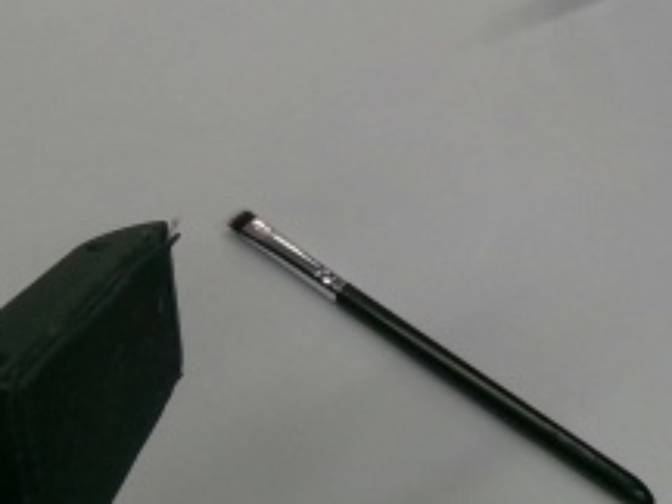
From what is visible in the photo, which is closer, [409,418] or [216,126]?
[409,418]

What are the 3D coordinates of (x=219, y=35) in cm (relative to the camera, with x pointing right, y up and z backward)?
(-5.1, 9.6, -29.7)

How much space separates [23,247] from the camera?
0.754 ft

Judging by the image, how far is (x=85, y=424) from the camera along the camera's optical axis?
2.85 inches

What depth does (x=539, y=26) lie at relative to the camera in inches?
11.72

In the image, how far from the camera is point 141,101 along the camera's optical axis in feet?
0.895

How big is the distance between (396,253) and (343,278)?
0.020 metres

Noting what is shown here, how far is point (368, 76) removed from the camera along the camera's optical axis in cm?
27.9

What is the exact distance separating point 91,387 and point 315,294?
0.469 feet

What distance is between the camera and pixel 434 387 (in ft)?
0.637

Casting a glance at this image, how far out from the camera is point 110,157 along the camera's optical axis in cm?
25.4

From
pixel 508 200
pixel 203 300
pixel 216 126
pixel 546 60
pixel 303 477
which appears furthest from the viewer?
pixel 546 60

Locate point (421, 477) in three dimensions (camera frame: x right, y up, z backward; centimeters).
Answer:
(2.3, -5.9, -17.9)

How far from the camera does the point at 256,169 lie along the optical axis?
0.248 m

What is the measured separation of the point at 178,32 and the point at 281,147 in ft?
0.290

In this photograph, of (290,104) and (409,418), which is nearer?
(409,418)

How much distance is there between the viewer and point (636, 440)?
7.18 inches

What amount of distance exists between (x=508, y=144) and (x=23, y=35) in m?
0.215

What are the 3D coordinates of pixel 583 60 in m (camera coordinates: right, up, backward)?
(0.108, 0.084, -0.283)

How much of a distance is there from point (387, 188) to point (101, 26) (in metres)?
0.158

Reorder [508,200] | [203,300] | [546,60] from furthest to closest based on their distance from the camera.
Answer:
[546,60] > [508,200] > [203,300]

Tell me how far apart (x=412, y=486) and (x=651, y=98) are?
189 millimetres

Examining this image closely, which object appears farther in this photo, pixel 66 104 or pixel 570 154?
pixel 66 104
